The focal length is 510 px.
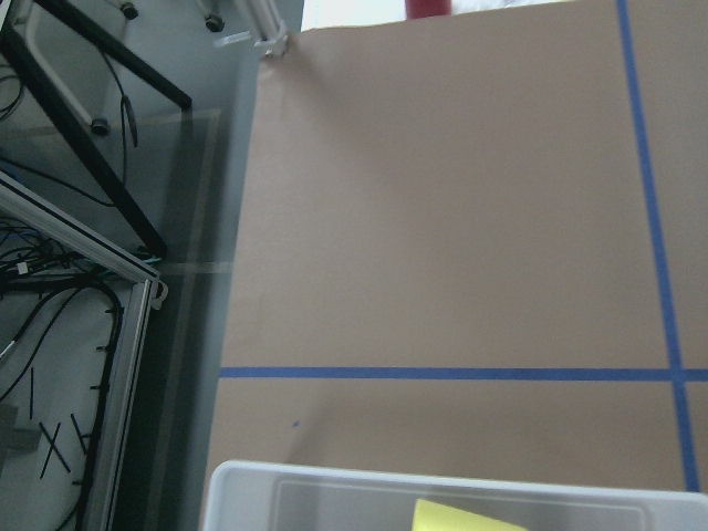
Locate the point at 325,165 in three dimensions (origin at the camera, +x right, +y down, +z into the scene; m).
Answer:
(-0.030, -0.110, 0.546)

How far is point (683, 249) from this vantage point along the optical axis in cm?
44.5

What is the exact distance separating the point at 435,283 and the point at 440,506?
190mm

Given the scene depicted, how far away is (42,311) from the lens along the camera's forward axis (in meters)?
1.424

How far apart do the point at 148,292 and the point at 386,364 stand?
1111 mm

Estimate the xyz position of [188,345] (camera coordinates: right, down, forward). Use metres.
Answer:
(-0.457, 0.213, 1.419)

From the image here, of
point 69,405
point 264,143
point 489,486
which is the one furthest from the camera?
point 69,405

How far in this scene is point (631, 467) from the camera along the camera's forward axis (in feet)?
1.307

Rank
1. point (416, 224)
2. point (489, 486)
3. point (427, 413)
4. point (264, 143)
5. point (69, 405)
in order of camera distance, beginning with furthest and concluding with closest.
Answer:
point (69, 405), point (264, 143), point (416, 224), point (427, 413), point (489, 486)

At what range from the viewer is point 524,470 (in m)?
0.412

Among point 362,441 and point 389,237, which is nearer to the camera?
point 362,441

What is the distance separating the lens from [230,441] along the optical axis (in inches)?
18.38

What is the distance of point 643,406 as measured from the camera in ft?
1.347

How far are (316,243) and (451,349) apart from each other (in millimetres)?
168

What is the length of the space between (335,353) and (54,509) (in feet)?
3.767

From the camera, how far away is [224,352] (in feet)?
1.629

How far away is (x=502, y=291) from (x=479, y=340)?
5.0 cm

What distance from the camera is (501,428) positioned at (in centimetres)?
42.6

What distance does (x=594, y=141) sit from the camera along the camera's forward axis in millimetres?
495

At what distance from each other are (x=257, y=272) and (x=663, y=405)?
376 millimetres

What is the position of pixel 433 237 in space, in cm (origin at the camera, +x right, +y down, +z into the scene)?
(7.6, -3.0, 49.5)

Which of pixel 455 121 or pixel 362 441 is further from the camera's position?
pixel 455 121

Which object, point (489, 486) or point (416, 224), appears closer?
point (489, 486)
